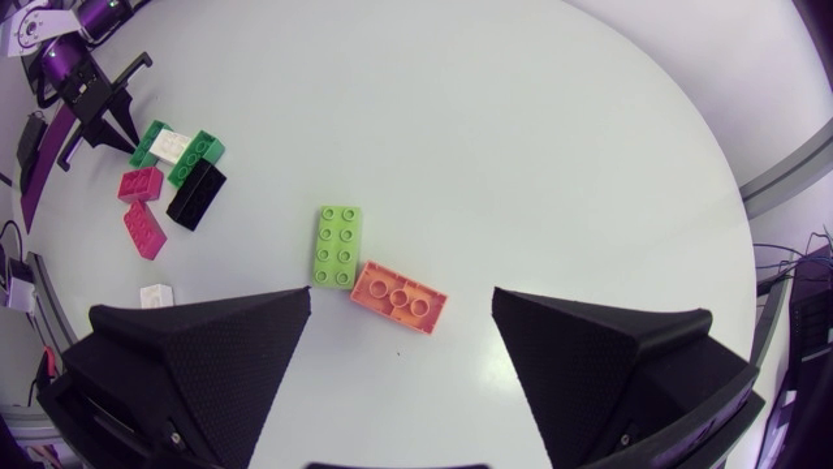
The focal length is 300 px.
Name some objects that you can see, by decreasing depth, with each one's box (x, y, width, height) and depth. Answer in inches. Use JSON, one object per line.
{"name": "green toy brick", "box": [168, 130, 57, 58], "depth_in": 9.4}
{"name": "white toy brick", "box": [150, 129, 41, 36], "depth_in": 9.4}
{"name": "black toy brick", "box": [167, 159, 59, 72], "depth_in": 8.6}
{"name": "lime green toy brick", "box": [312, 206, 49, 83], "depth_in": 8.6}
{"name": "pink toy brick", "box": [350, 261, 96, 74], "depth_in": 8.0}

